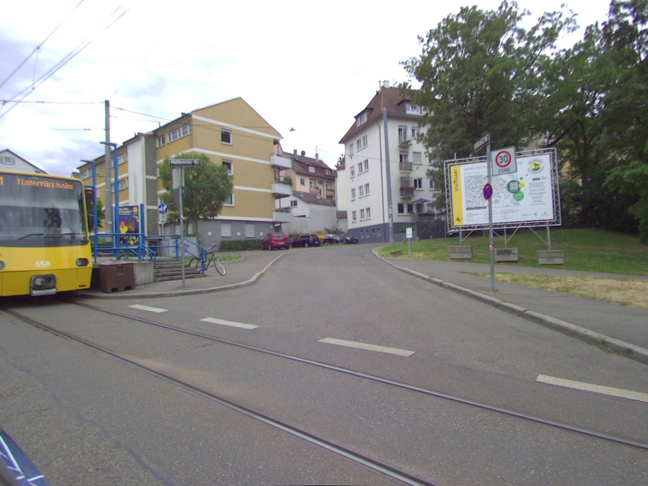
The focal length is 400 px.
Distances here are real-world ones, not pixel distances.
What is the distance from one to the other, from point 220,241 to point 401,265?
855 inches

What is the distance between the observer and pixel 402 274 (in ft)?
50.6

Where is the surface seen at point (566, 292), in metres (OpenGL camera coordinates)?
(5.66, -1.11, -9.43)

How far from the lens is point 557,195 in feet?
61.9

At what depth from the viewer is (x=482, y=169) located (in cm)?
2020

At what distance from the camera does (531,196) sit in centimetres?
1933

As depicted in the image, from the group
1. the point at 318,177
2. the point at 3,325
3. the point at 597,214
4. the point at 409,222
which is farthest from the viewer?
the point at 318,177

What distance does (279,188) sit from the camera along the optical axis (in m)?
40.5

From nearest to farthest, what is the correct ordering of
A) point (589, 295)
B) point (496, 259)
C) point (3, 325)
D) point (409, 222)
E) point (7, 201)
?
point (3, 325), point (589, 295), point (7, 201), point (496, 259), point (409, 222)

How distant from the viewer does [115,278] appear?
38.4 ft

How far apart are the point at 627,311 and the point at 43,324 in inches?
423

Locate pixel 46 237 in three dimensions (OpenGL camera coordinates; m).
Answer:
(-7.14, 0.13, -10.39)

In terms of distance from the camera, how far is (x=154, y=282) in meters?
13.4

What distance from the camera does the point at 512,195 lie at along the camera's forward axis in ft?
64.5

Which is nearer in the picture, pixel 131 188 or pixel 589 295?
pixel 589 295

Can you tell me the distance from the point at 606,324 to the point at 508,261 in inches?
549

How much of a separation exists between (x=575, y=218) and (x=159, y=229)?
35664 mm

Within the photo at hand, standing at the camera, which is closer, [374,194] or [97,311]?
[97,311]

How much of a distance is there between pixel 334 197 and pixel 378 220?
59.9ft

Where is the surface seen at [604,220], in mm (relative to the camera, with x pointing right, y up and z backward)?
(18726, 1442, -27021)

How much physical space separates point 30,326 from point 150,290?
4107mm

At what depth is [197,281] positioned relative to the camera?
13.5 meters

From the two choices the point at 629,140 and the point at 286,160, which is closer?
the point at 629,140
